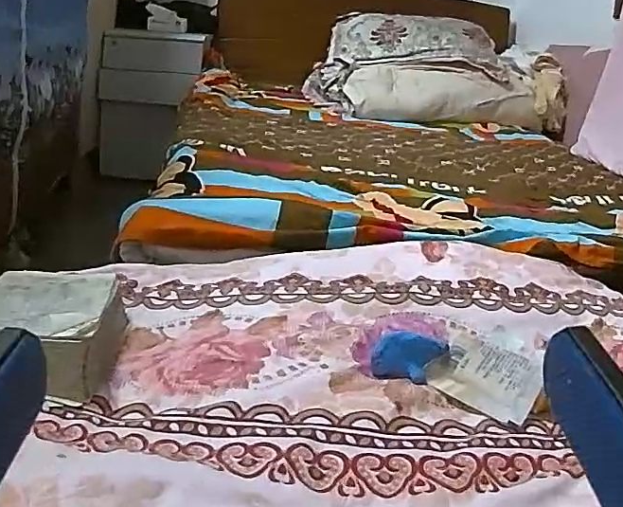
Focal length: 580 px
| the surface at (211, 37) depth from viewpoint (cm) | 245 |
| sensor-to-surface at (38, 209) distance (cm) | 149 |
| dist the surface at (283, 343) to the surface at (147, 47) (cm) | 206 |
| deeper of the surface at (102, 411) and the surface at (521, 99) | surface at (521, 99) |
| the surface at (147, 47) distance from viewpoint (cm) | 213 |
